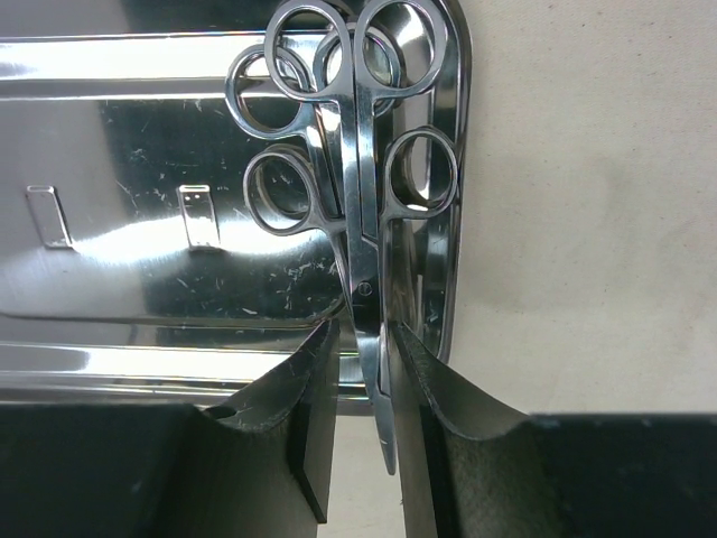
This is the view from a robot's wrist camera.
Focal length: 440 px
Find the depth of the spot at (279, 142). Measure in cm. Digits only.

14.5

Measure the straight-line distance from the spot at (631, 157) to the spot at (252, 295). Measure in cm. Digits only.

14.2

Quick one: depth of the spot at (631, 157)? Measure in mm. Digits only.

142

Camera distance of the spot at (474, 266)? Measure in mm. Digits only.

162

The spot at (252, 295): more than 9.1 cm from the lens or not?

yes

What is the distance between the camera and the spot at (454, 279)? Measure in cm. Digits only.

16.0

